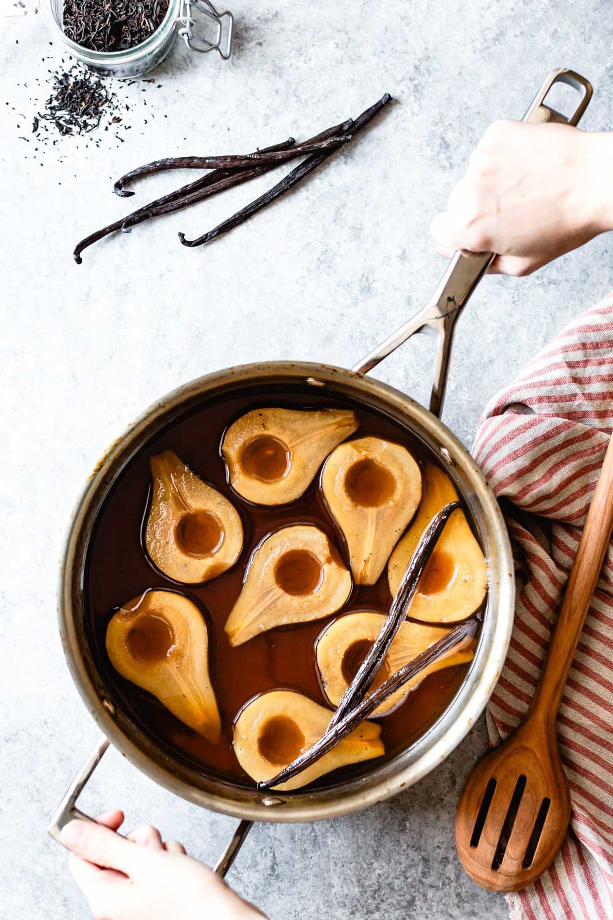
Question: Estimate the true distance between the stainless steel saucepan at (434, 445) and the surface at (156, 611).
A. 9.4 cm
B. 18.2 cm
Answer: B. 18.2 cm

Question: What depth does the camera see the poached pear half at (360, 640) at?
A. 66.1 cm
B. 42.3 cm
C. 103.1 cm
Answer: A. 66.1 cm

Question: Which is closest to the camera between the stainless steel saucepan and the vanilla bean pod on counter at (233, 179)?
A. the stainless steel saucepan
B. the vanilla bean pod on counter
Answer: A. the stainless steel saucepan

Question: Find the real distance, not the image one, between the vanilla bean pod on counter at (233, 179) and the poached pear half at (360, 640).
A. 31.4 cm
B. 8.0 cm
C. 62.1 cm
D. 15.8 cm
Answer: A. 31.4 cm

